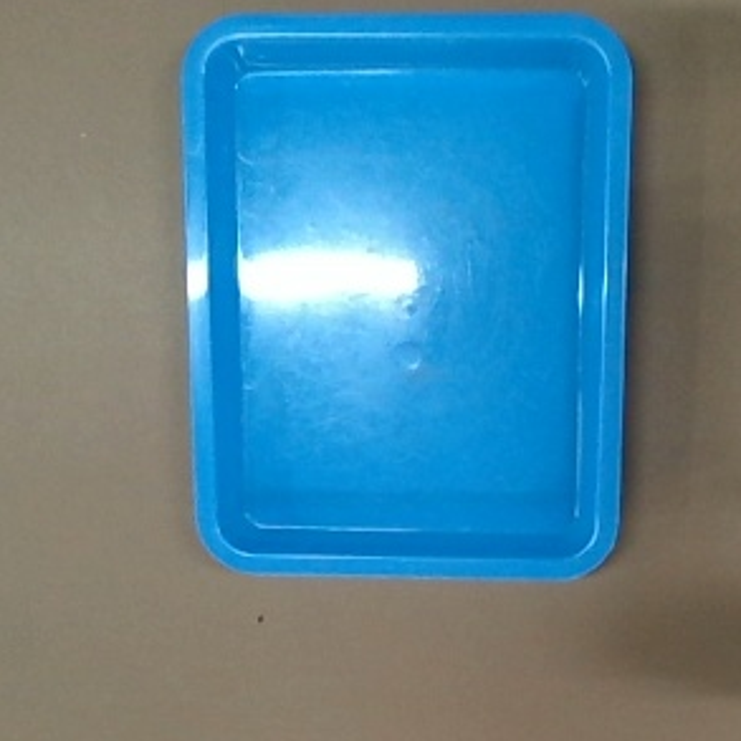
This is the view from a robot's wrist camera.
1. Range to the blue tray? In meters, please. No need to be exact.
0.60 m
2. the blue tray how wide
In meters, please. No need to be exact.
0.26 m
